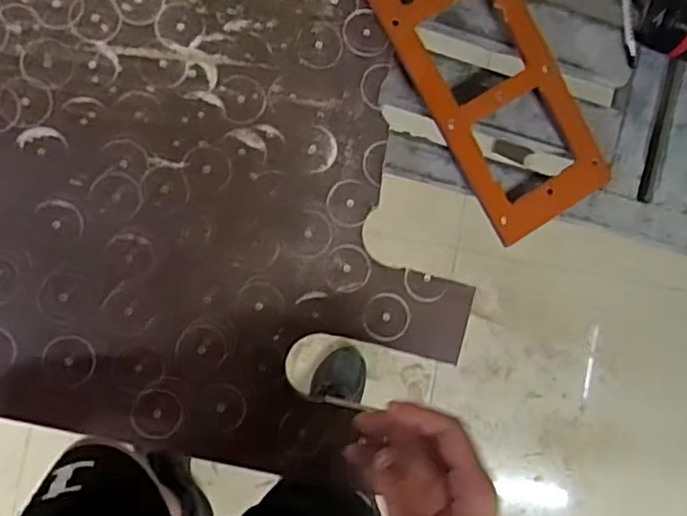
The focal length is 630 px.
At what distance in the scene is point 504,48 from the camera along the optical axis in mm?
505

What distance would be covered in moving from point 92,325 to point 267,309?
12.1cm

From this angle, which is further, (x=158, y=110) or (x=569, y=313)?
(x=569, y=313)

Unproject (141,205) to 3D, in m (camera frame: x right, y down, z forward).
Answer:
(-0.144, -0.037, 0.473)

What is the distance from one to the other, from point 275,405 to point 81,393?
0.134 m

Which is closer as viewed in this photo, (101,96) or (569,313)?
(101,96)

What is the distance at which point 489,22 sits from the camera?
1.670ft

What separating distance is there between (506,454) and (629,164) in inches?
40.75

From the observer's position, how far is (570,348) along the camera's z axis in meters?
1.423

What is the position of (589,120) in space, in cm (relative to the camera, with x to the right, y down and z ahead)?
(21.2, -11.8, 52.9)

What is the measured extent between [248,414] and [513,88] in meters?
0.322

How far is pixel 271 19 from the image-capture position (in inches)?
18.93

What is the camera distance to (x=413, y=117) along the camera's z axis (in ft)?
1.675

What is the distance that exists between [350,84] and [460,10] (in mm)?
118

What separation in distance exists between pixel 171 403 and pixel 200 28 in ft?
0.895

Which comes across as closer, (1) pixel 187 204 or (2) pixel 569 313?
(1) pixel 187 204

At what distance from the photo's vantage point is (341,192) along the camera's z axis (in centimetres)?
48.1

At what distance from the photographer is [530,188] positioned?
0.506m

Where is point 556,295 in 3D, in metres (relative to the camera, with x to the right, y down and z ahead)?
(0.499, 0.088, 1.444)

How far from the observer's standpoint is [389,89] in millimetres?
510

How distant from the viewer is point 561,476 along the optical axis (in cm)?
147.1
